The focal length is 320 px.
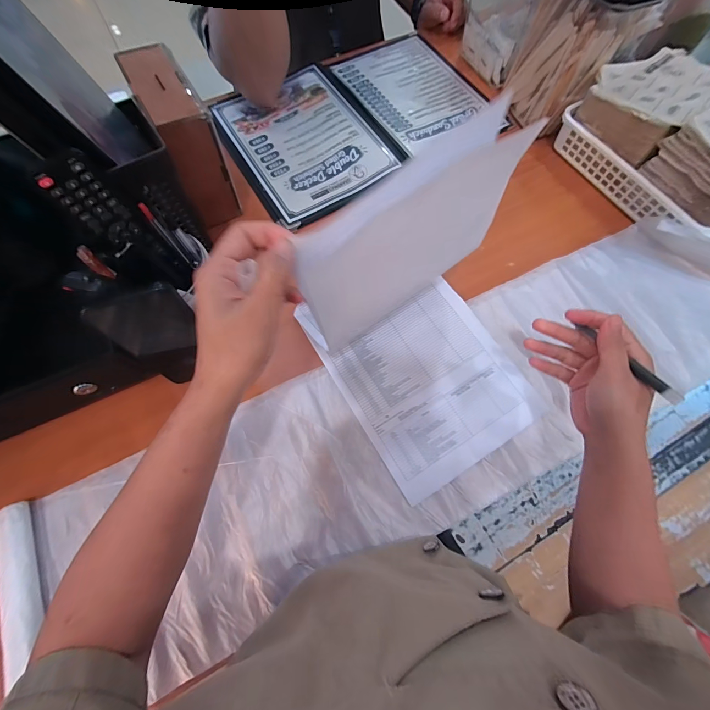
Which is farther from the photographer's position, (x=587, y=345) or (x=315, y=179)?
(x=315, y=179)

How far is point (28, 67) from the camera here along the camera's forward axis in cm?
26.6

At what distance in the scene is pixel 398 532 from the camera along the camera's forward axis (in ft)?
1.174

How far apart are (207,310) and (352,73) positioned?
26.53 inches

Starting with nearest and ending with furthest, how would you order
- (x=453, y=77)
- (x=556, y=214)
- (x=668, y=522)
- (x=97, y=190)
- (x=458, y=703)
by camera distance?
(x=458, y=703), (x=97, y=190), (x=556, y=214), (x=453, y=77), (x=668, y=522)

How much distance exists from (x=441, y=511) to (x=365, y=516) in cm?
8.8

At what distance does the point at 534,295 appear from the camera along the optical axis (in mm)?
459

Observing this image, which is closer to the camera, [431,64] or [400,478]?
[400,478]

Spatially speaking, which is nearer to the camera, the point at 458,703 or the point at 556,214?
the point at 458,703

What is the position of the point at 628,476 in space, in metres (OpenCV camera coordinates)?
(0.233, 0.103, 0.274)

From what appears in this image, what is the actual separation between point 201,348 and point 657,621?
15.99 inches

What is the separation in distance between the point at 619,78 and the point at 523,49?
155 mm

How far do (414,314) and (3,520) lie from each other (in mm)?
521

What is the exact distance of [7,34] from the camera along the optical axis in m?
0.266

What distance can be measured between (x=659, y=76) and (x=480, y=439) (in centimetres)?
59.8

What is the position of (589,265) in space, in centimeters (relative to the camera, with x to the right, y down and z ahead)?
(34.9, -13.3, 47.8)

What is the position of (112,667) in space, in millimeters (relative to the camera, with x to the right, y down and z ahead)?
(-141, 183, 187)

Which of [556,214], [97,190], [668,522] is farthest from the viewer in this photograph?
[668,522]

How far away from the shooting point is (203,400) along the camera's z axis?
0.204 meters

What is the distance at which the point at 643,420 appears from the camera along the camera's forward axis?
0.881ft

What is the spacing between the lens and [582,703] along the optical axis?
0.156 m

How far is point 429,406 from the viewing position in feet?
1.326

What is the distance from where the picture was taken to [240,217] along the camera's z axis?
50.3 cm
